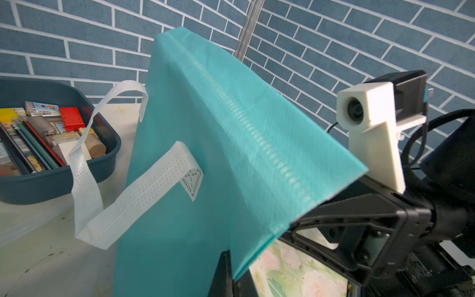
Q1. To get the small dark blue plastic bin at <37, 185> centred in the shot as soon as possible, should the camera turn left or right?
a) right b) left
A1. b

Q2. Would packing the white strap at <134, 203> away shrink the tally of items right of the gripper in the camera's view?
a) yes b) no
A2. b

